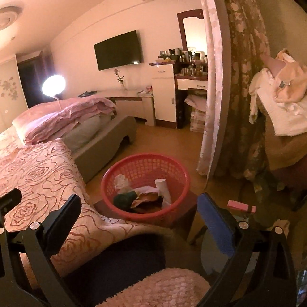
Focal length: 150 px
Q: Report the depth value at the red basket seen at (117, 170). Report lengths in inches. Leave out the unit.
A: 15.0
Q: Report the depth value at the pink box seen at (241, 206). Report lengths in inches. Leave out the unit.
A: 11.9
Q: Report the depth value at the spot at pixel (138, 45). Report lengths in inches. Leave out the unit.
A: 63.9
